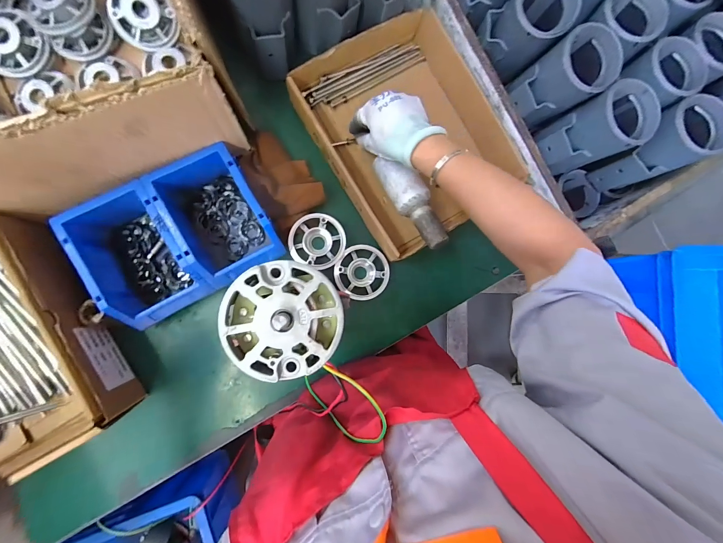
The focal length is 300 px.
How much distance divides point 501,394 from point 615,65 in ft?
1.42

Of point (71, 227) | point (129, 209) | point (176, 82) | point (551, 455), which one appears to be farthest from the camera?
point (129, 209)

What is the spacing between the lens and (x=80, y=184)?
0.35 metres

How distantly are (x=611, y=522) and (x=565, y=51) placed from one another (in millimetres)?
469

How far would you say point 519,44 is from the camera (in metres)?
0.42

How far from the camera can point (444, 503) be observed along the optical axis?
0.20 meters

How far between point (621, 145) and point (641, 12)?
0.640 feet

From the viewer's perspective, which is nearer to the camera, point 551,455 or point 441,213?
point 551,455

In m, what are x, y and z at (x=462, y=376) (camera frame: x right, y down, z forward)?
(0.094, 0.098, 0.284)

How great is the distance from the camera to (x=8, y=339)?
0.37 m

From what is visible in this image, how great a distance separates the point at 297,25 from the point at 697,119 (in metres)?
0.57

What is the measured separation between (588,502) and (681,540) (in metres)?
0.04

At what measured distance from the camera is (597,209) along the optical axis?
0.51 metres

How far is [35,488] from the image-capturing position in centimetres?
37.4

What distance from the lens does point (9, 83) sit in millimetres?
410

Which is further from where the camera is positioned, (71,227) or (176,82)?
(71,227)

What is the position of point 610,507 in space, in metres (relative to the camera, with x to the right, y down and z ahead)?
(0.131, 0.123, 0.160)

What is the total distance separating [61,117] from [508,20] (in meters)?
0.53

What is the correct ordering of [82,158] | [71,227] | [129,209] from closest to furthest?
[82,158]
[71,227]
[129,209]

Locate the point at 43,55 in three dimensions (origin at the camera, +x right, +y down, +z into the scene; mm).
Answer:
(-410, -279, 393)

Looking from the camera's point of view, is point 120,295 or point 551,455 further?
point 120,295

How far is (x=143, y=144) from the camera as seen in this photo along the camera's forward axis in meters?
0.33

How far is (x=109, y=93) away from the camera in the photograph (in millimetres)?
264
